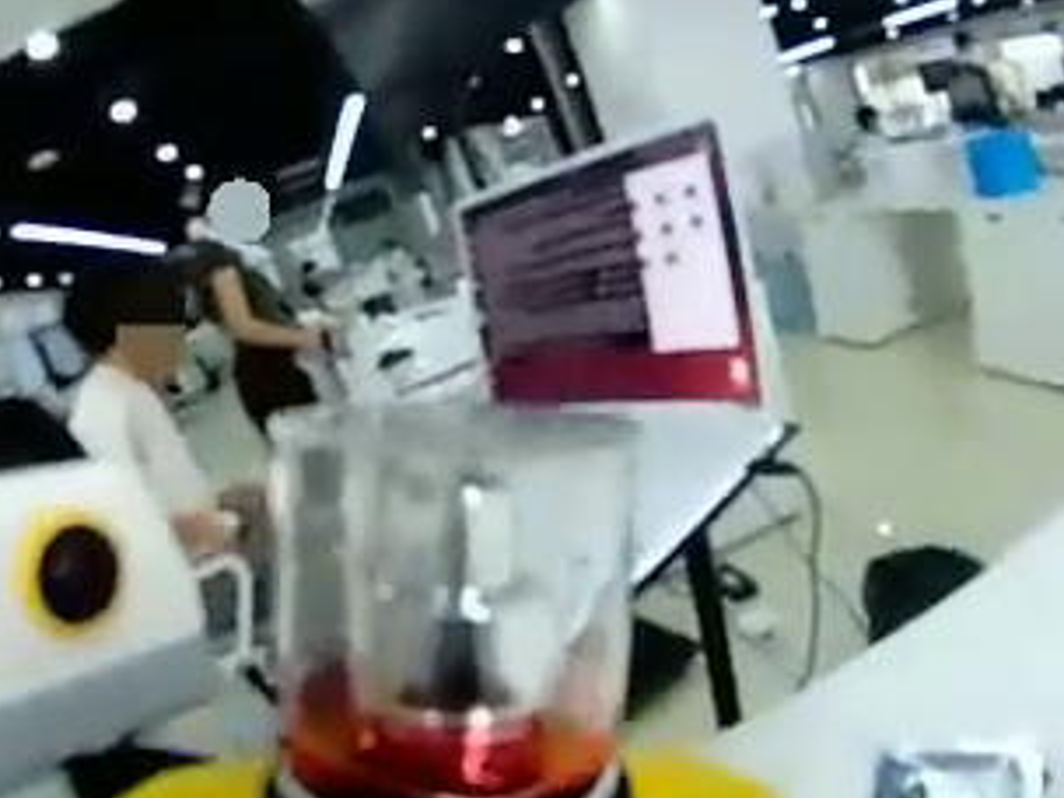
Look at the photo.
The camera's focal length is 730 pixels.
### In this picture, how far from the camera is the monitor at pixel (607, 267)?
The depth is 60.9 cm.

### Set the gripper width for the monitor at pixel (607, 267): how wide is it?
About 21.5 cm across.

